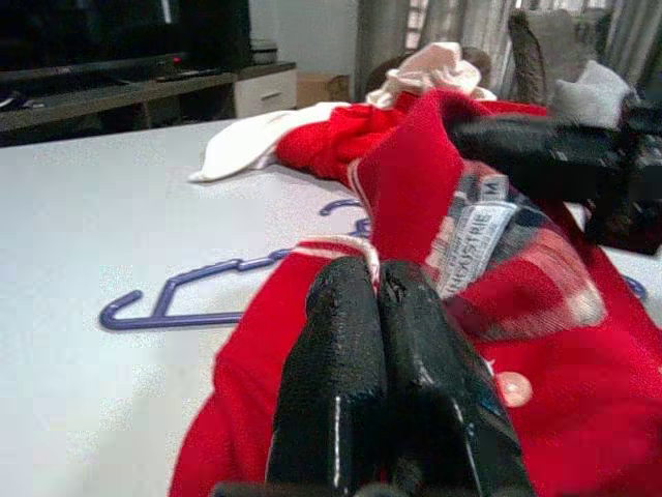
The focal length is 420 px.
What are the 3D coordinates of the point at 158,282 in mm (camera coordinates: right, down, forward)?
(-124, 25, 296)

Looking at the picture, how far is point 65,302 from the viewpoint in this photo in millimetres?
275

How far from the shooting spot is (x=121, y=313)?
265mm

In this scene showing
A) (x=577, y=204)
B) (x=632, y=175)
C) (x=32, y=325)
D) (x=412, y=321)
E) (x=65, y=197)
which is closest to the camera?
(x=412, y=321)

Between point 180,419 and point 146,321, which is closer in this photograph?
point 180,419

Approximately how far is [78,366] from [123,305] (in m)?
0.054

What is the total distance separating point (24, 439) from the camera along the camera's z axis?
7.33 inches

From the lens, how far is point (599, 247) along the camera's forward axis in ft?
0.560

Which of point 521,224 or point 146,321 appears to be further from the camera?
point 146,321

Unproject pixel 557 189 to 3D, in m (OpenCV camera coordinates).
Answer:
(0.092, -0.024, 0.171)

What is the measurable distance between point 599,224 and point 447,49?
0.405m

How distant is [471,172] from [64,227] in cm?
35.8

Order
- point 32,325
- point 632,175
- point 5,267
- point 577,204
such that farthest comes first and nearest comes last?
point 5,267 → point 32,325 → point 577,204 → point 632,175

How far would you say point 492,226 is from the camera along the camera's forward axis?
150mm

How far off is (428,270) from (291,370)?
0.101 metres

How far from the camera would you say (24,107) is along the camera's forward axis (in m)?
1.143

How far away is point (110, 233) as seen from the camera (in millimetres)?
360

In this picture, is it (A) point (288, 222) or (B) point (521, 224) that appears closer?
(B) point (521, 224)

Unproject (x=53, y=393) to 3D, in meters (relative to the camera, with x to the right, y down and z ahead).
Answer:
(-0.141, 0.073, 0.208)

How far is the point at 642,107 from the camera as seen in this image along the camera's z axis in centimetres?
14.7

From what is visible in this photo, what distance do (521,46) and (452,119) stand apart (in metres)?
0.904

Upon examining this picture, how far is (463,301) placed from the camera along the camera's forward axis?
0.444ft

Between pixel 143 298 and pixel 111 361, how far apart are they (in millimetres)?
58
